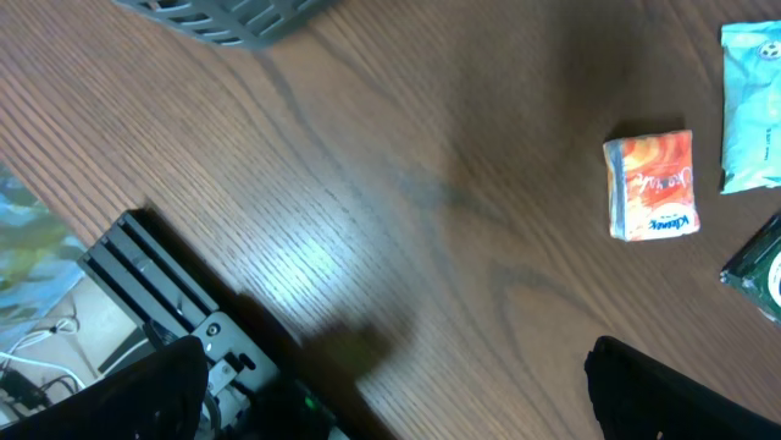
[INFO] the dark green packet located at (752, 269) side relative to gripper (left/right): right
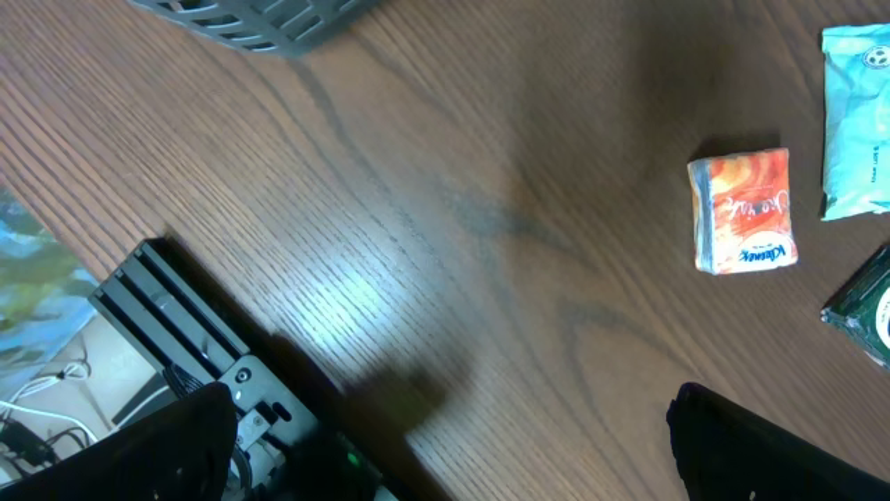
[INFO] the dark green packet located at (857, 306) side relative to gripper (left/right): right
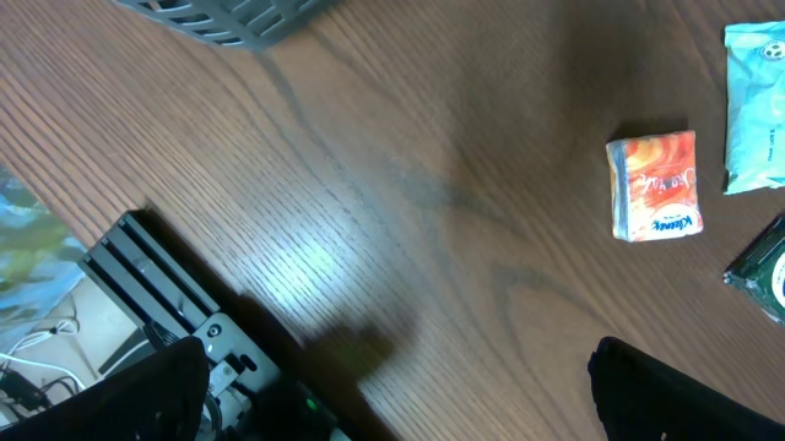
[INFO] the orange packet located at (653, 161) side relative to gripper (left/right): right
